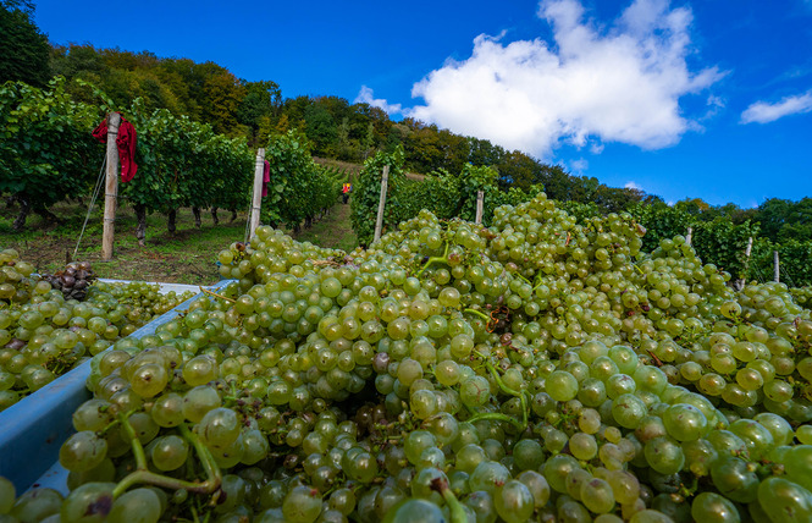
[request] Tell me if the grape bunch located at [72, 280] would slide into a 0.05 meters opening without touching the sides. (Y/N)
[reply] N
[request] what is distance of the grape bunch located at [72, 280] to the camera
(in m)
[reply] It's 0.700 meters away.
